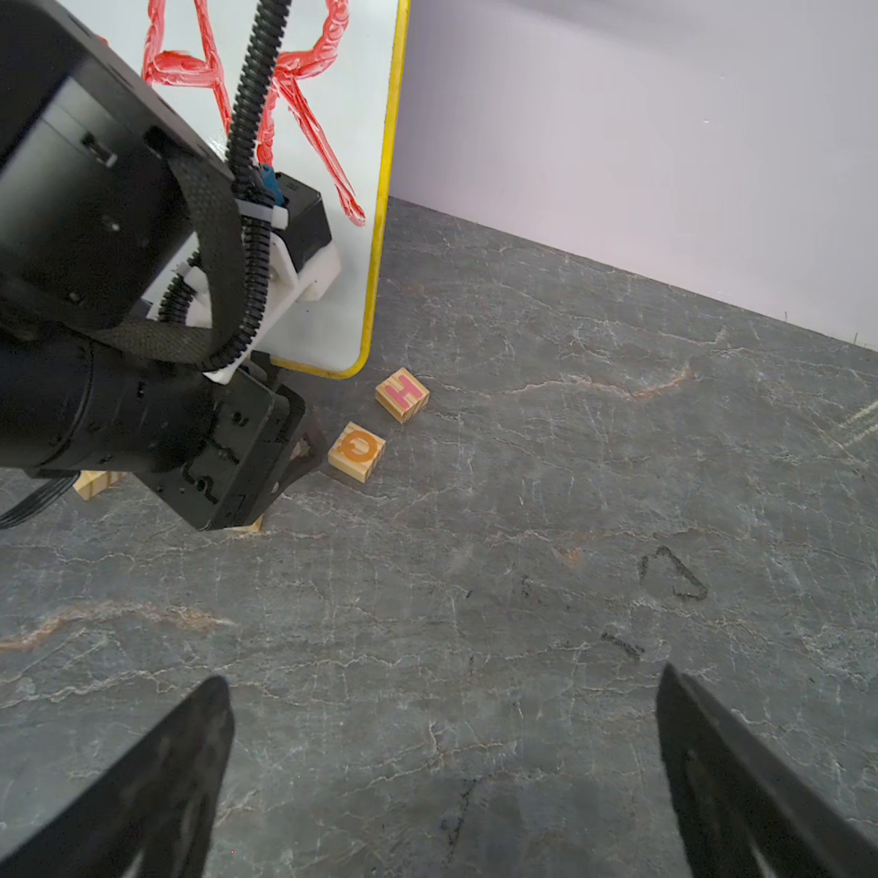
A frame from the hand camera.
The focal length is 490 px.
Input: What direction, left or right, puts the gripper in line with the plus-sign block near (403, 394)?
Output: Left.
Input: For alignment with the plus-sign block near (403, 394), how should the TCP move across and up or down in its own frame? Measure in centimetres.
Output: Left 3.3 centimetres, down 5.9 centimetres.
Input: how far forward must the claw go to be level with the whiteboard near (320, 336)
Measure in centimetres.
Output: About 27.7 centimetres.
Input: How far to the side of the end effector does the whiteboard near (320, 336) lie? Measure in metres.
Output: Left 0.090 metres.
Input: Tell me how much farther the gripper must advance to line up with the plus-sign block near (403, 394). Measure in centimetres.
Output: About 28.6 centimetres.
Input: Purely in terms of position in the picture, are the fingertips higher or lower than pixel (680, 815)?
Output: Higher.
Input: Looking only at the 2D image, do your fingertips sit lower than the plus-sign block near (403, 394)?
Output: Yes.
